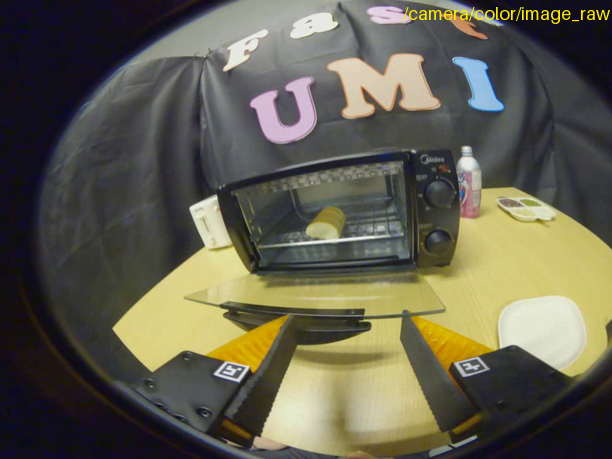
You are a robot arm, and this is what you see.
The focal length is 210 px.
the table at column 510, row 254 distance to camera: 22.7 cm
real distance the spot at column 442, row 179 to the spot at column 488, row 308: 19.6 cm
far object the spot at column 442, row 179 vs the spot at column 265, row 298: the spot at column 265, row 298
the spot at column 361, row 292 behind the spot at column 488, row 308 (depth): 11.6 cm
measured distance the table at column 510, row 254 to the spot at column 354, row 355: 32.4 cm
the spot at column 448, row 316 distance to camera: 18.6 cm
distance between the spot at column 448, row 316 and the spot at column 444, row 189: 17.6 cm
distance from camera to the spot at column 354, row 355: 18.2 cm
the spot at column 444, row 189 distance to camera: 19.7 cm
